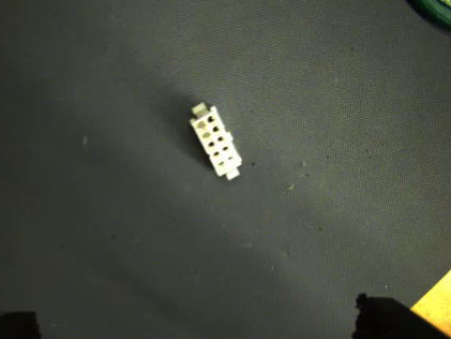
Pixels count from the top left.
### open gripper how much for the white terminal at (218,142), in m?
0.011 metres

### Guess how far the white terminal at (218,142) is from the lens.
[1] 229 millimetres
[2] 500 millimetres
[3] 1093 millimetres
[1]

